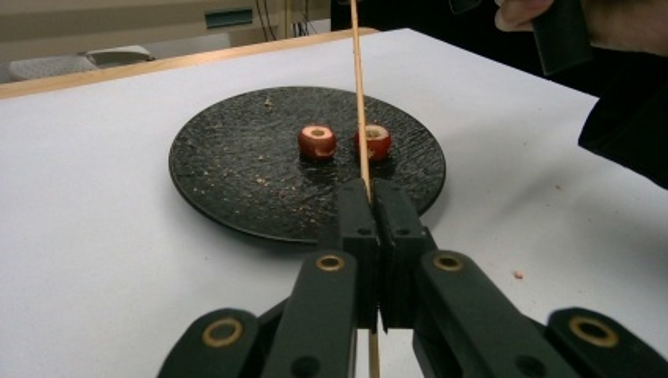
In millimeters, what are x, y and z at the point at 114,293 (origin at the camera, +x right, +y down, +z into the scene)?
(-118, 57, 182)

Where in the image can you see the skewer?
(361, 95)

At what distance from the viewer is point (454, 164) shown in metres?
0.30

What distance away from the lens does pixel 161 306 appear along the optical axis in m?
0.18

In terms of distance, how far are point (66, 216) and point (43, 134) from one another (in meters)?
0.12

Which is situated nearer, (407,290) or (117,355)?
(407,290)

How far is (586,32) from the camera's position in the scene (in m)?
0.18

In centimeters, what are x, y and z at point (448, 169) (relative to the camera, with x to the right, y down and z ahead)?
(10.0, -1.7, 29.5)

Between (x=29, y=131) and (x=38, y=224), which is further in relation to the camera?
(x=29, y=131)

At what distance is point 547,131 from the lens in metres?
0.36

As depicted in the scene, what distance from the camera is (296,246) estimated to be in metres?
0.22

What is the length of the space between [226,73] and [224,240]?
0.27 m

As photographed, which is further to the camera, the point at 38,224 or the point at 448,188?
the point at 448,188

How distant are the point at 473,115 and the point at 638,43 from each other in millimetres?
205

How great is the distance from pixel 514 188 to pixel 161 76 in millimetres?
388

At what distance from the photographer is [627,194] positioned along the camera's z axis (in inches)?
11.22

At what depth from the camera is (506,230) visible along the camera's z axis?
0.24m

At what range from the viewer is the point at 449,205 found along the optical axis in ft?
0.85
